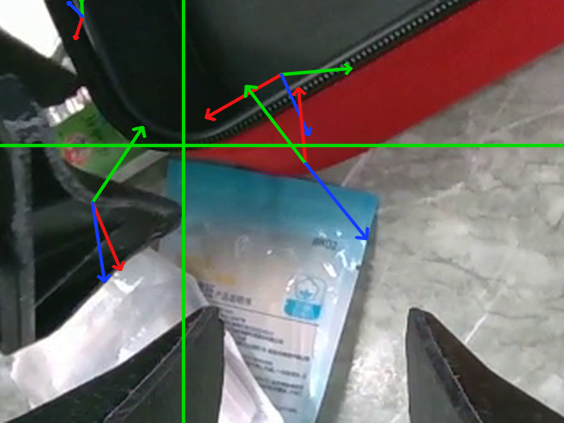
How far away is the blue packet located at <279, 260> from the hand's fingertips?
13.4 cm

